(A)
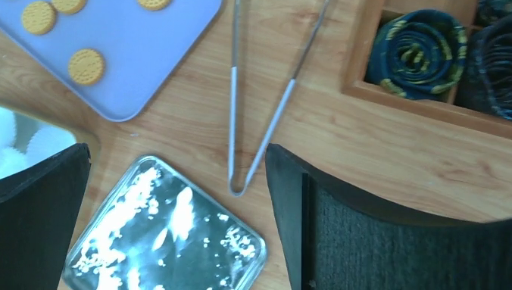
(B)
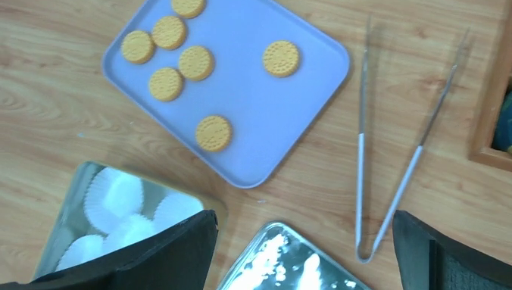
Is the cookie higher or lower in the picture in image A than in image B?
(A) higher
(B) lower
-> (A) higher
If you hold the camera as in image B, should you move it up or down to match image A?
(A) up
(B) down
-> (B) down
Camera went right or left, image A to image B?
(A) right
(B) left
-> (B) left
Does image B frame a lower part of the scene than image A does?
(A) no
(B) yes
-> (A) no
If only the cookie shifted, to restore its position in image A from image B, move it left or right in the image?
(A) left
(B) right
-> (A) left
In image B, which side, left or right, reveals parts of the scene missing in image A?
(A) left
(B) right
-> (A) left
